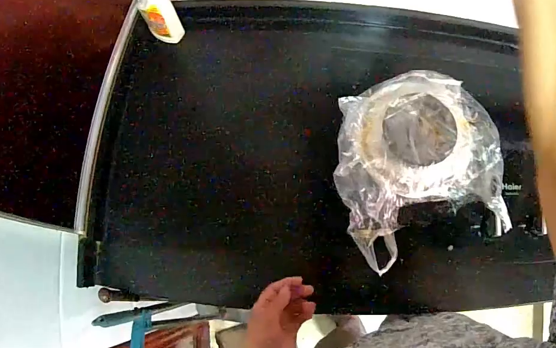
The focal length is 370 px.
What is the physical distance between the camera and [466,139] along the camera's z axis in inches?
24.38

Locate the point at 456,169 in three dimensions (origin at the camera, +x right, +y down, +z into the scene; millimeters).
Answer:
(319, -6, 609)

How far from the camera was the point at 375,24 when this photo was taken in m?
0.71

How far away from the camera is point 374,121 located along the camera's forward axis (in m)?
0.63

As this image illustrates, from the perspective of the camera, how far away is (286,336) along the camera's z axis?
1.456ft

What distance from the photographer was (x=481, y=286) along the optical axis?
58.9 centimetres

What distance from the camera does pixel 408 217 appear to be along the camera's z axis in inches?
24.68

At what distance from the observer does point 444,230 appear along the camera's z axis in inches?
24.19

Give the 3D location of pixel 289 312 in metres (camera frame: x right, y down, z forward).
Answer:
(0.007, 0.175, 0.449)

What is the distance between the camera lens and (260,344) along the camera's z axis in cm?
42.1

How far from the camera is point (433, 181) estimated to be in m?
0.61

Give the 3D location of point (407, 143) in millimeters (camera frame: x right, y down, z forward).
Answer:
(218, -51, 595)
